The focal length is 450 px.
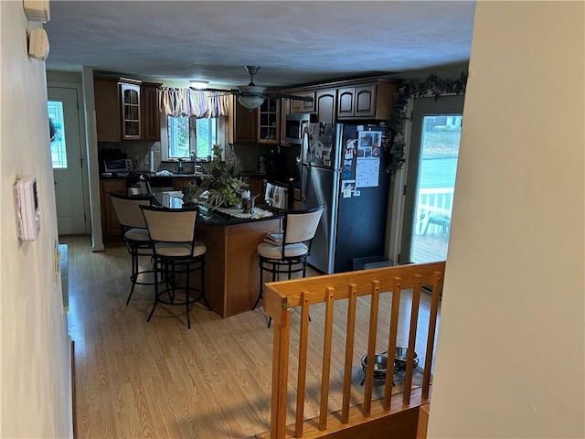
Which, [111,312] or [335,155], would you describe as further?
[335,155]

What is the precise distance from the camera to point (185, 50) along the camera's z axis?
3.75 meters

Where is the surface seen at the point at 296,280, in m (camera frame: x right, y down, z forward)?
(0.02, 0.30, 2.25)

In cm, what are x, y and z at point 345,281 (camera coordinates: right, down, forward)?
(28, 32, 236)

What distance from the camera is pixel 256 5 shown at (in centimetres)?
230

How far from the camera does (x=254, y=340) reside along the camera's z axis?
12.0ft

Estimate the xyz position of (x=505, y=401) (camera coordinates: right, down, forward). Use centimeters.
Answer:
(50, 43, 106)

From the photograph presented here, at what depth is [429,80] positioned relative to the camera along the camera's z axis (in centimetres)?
449

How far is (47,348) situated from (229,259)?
2.70 m

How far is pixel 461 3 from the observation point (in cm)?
217

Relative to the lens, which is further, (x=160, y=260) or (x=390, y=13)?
(x=160, y=260)

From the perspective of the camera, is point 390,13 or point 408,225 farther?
point 408,225

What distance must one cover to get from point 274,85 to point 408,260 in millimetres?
3341

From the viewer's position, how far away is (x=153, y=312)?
3971mm

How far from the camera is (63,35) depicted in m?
3.32

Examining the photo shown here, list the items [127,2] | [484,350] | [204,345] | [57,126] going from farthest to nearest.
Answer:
1. [57,126]
2. [204,345]
3. [127,2]
4. [484,350]

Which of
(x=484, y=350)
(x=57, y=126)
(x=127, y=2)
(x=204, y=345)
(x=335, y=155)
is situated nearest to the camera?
(x=484, y=350)

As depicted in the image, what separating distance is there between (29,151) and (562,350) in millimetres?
1268

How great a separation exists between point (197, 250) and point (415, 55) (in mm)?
2427

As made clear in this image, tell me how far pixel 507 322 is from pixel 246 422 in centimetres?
206

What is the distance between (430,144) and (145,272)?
3.21 m

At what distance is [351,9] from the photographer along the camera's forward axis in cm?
233

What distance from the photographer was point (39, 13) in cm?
116
